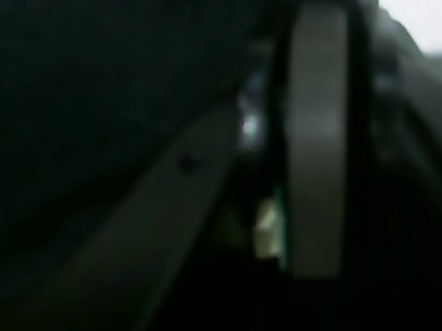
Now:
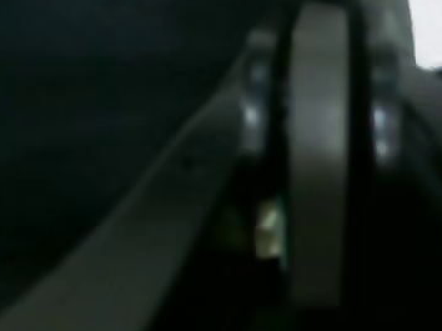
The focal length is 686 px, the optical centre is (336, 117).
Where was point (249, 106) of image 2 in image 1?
on the gripper
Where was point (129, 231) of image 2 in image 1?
on the gripper
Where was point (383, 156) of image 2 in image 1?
on the gripper
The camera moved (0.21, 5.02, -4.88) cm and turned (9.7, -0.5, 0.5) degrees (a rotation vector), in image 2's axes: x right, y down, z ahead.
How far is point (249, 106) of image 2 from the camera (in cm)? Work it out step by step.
Match in image 1: it moves with the camera, so can't triangulate
Estimated depth ≈ 9.6 cm
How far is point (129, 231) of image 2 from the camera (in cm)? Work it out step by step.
Match in image 1: it moves with the camera, so can't triangulate
Estimated depth ≈ 7.5 cm
